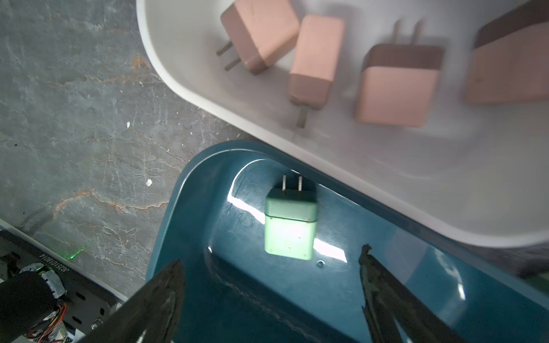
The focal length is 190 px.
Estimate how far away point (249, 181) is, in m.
0.183
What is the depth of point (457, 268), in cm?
15.8
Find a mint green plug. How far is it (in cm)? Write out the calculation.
Pixel: (290, 205)
Opposite edges: (265, 214), (316, 219)
Size in pixels = √((316 − 265)² + (219 − 214)²) = 51 px
Real size ≈ 4.1 cm
Distance = focal length × real size / size in pixels = 190 × 4.1 / 51 = 15.3 cm
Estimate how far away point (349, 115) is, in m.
0.153
